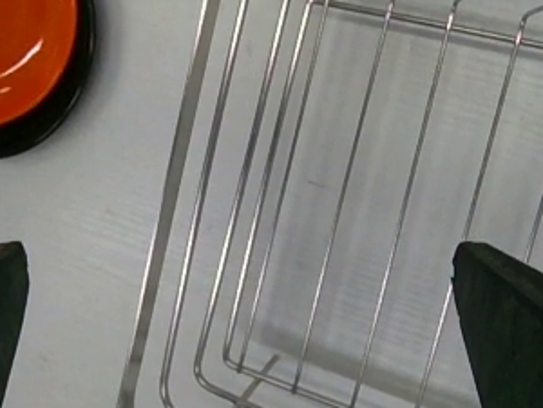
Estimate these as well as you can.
Estimate how far from the lens the spot at (238, 300) is. 15.6 in
From the camera, how far is the rack seen at (473, 73)? 13.7 in
What distance separates the spot at (31, 140) from the camera? 16.0 in
Checking: how far is the rack seen at (473, 73) from the spot at (31, 140)? 9.7 in
How far is the spot at (203, 142) from where the picture was taken? 15.5 in
depth of the spot at (259, 365) 15.6 in
Find the depth of the spot at (399, 363). 14.6 in
How far does the camera sit from the spot at (198, 4)? 15.2 in
